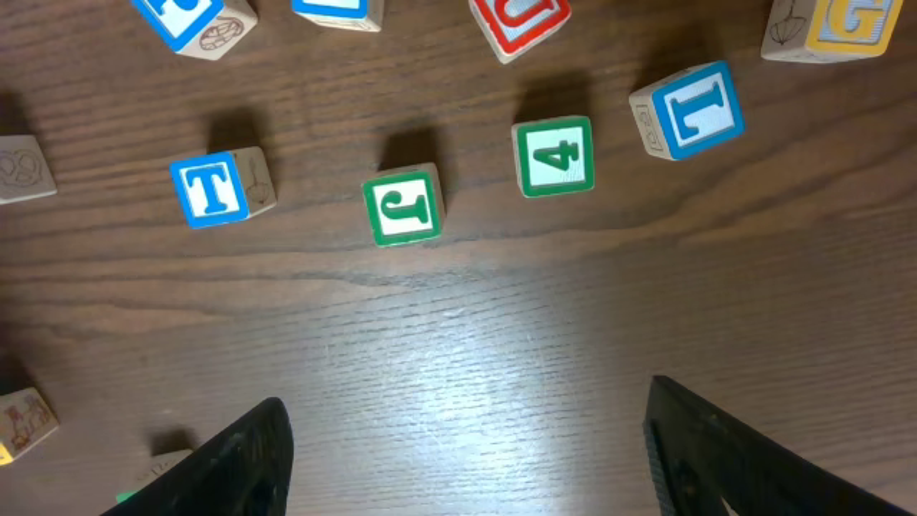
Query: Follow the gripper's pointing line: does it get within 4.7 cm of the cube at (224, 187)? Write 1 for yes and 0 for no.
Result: 0
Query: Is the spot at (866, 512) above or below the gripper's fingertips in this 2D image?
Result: Below.
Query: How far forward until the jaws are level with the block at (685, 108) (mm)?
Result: Around 119 mm.
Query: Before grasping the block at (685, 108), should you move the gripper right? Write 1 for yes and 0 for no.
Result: 1
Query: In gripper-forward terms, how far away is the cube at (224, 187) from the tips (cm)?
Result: Around 12.3 cm.
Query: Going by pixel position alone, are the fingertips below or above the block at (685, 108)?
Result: Below.
